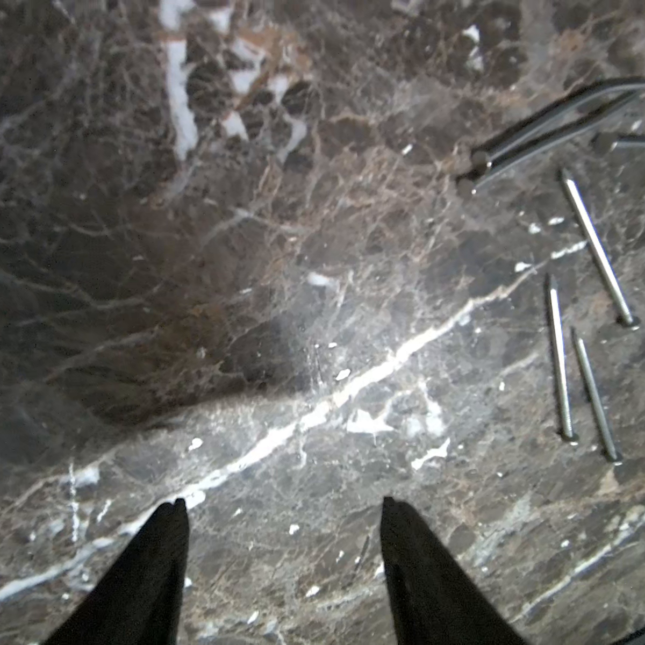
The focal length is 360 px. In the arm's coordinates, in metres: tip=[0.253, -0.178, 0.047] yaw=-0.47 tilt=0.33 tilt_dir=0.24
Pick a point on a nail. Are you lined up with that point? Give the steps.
Nail: at (626, 319)
Where the gripper would land: (261, 441)
Offset right in the picture ≈ 0.152 m
Offset up in the picture ≈ 0.032 m
Picture right, in the arm's axes = (cos(yaw), sin(yaw)) = (cos(-0.47), sin(-0.47)) = (0.892, -0.453)
Picture up, in the arm's axes = (-sin(yaw), cos(yaw)) = (0.453, 0.892)
Move = offset right · picture right + offset up · picture up = 0.152 · (0.892, -0.453) + 0.032 · (0.453, 0.892) = (0.150, -0.040) m
Target = tip + move = (0.253, -0.178) + (0.150, -0.040) = (0.403, -0.218) m
Distance to move = √(0.150² + (-0.040)²) = 0.155 m
Lined up (within 0.02 m)? 0.155 ≥ 0.02, so no
